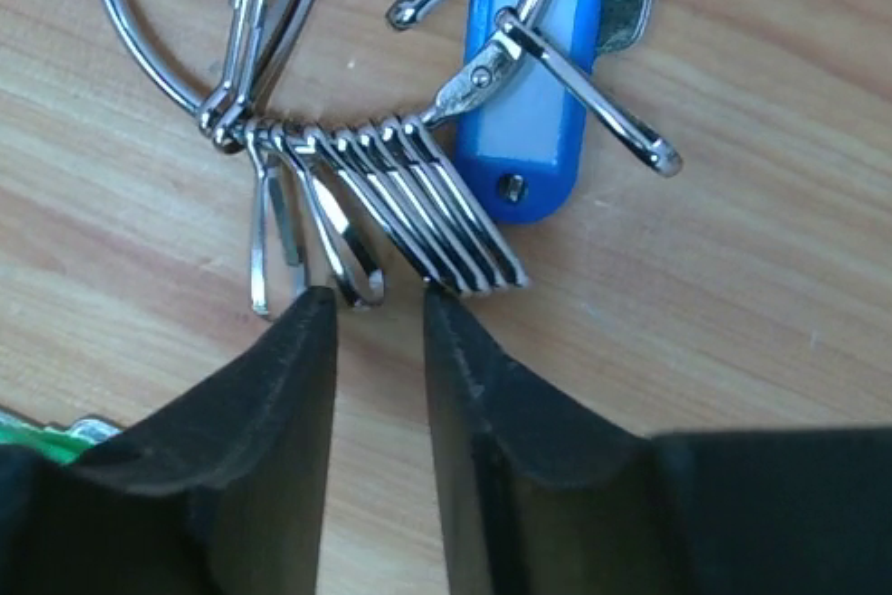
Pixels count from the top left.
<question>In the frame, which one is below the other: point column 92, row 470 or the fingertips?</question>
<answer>Point column 92, row 470 appears below the fingertips in the frame.</answer>
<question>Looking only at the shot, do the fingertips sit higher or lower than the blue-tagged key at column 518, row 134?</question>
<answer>The fingertips are lower in the shot.</answer>
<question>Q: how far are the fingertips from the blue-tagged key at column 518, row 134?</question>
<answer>The blue-tagged key at column 518, row 134 lies roughly 4.5 cm from the fingertips.</answer>
